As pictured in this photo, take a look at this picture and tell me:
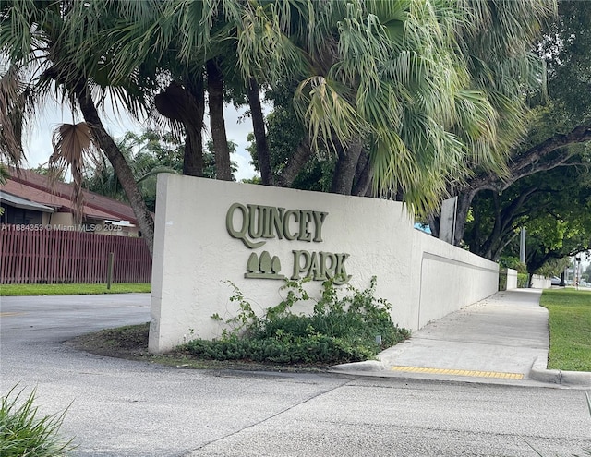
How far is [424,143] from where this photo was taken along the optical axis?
938 centimetres

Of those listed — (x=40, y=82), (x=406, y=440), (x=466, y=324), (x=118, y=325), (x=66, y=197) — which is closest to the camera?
(x=406, y=440)

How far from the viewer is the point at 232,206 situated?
10.1m

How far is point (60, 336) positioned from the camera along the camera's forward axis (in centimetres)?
1142

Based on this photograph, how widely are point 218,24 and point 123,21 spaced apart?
49.5 inches

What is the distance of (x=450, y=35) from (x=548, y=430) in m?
5.59

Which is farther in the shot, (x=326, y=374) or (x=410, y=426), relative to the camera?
(x=326, y=374)

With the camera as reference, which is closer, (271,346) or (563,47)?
(271,346)

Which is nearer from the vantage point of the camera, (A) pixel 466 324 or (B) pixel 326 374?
(B) pixel 326 374

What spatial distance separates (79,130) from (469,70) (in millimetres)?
6068

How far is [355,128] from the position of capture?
895 centimetres

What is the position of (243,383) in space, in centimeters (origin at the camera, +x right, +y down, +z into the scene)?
(-57, 170, 798)

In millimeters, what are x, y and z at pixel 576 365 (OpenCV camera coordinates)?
(3630, 1764, 9414)

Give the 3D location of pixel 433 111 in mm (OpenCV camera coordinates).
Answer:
(1736, -1475, 9172)

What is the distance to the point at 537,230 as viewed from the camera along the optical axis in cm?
4712

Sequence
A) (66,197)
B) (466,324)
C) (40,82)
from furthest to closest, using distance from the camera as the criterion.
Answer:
(66,197) → (466,324) → (40,82)

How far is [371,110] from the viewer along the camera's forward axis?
901 cm

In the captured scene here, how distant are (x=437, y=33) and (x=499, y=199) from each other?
27.5 metres

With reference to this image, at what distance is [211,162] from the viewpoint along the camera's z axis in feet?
113

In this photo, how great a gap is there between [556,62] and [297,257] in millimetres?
8935

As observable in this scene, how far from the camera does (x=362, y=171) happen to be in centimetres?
1364

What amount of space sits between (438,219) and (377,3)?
17153 millimetres

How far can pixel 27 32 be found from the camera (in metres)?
9.13
